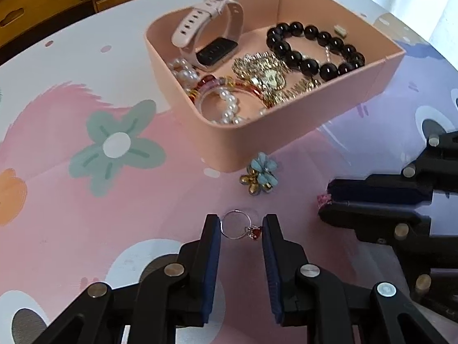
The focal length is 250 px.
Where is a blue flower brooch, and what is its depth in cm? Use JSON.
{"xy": [261, 173], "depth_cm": 14.3}
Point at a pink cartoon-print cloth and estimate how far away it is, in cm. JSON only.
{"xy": [74, 209], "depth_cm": 13.9}
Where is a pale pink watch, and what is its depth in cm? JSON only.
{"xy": [206, 20], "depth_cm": 16.0}
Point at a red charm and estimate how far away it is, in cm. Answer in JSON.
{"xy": [239, 226], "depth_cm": 14.1}
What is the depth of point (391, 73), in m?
0.181
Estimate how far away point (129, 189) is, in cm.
14.8
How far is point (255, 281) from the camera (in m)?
0.125
